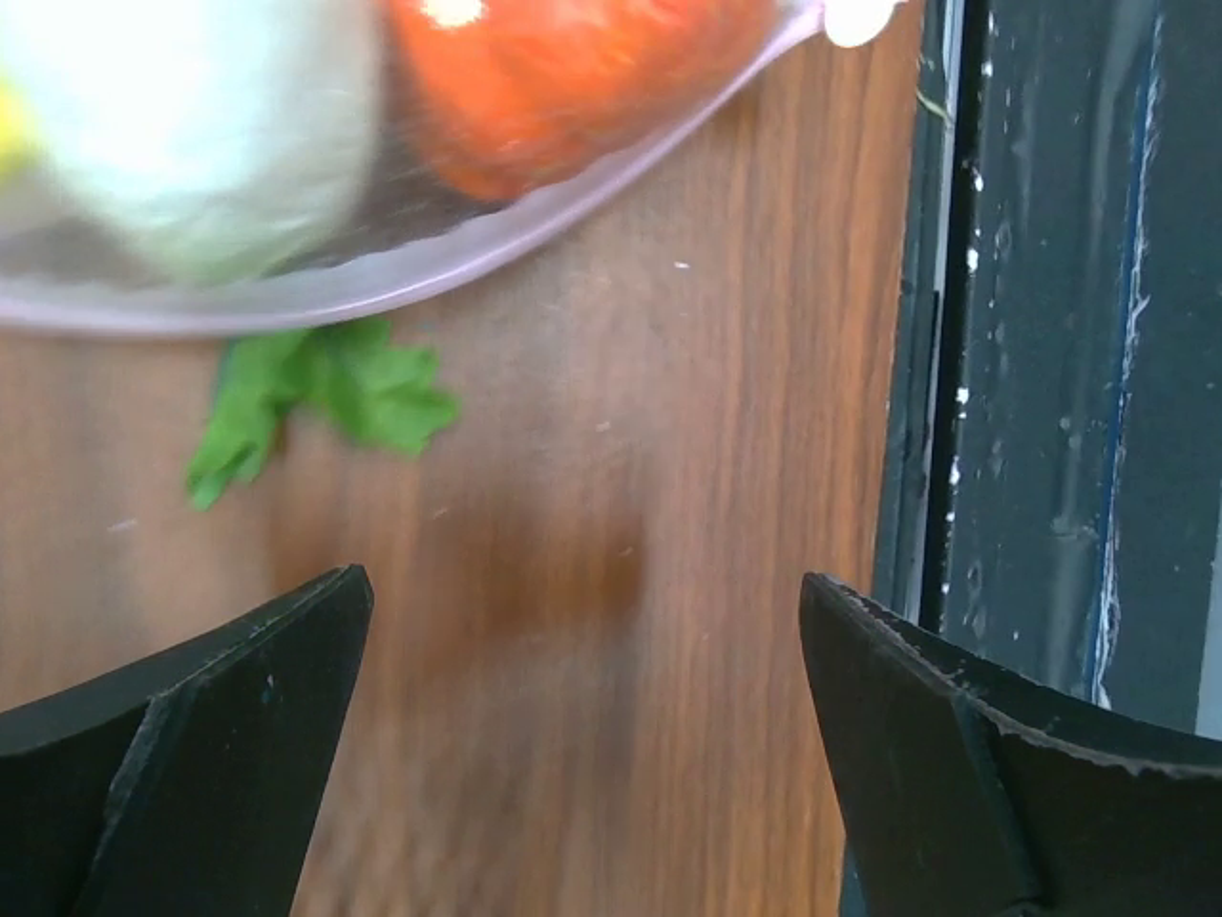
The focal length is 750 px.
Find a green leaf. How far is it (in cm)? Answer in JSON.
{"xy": [371, 386], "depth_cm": 18.2}
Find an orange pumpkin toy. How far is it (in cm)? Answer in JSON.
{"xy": [527, 86], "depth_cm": 11.4}
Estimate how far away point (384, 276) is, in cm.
17.7
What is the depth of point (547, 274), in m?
0.19
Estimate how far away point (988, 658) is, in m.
0.24
